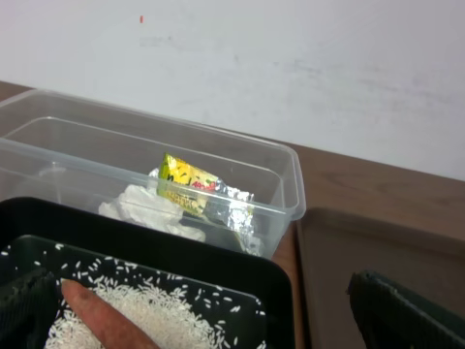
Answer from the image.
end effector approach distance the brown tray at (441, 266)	21.7 cm.
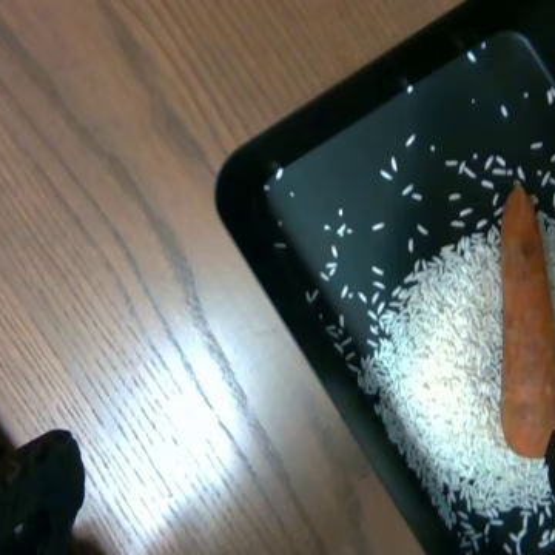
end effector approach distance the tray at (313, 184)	18.7 cm.
